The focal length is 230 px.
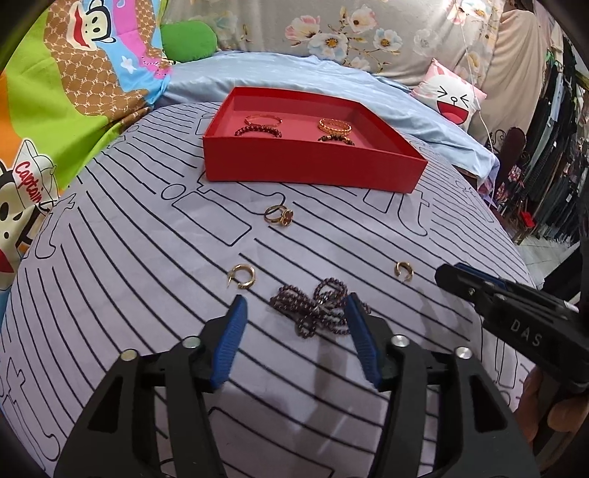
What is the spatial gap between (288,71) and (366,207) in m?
0.667

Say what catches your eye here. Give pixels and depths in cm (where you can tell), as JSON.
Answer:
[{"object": "gold hoop earring", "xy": [241, 276]}, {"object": "red flower", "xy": [281, 215], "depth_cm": 19.6}, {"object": "dark purple bead necklace", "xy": [317, 311]}, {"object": "red tray", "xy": [313, 167], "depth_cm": 21.3}, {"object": "cartoon blanket", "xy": [74, 92]}]

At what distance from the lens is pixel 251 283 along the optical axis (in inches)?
5.84

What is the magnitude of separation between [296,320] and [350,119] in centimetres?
40.4

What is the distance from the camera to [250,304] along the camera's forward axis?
0.140 metres

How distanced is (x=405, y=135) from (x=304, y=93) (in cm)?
25.6

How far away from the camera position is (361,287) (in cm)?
16.1

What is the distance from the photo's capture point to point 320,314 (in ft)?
0.450

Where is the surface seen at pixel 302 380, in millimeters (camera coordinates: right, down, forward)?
(5, 81, 111)

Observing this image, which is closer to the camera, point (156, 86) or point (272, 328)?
point (272, 328)

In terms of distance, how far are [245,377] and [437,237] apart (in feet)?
0.743

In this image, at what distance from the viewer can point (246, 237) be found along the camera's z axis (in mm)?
174

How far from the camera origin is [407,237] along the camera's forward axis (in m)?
0.205

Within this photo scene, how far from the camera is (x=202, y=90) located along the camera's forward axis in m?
0.428

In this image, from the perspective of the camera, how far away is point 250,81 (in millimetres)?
441

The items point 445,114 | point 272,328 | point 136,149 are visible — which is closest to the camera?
point 272,328

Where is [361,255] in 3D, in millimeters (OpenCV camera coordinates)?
(55, 14, 181)

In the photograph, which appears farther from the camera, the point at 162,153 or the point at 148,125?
the point at 148,125
